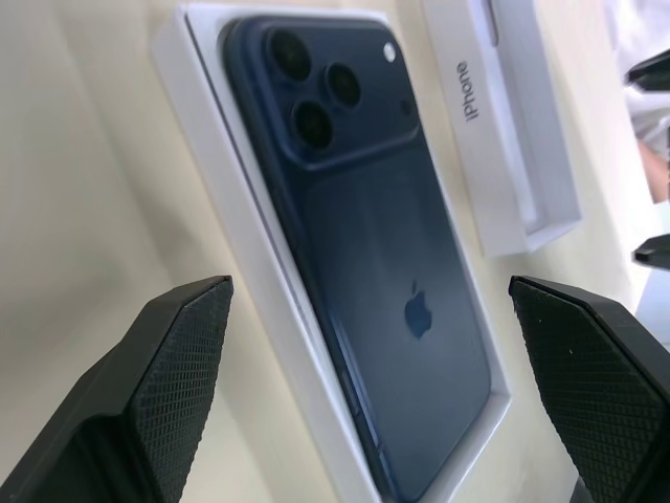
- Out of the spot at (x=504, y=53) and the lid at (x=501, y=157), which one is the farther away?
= spot at (x=504, y=53)
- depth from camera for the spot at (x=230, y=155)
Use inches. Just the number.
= 4.0
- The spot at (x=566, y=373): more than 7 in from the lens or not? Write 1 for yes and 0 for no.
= 0
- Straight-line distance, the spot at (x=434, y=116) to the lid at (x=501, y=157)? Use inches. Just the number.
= 1.7
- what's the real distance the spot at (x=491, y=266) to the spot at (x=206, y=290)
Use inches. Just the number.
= 7.1
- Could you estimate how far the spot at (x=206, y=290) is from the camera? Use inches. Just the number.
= 3.4
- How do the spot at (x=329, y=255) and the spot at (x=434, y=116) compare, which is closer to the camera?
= spot at (x=329, y=255)
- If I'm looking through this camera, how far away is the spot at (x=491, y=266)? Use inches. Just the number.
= 8.9
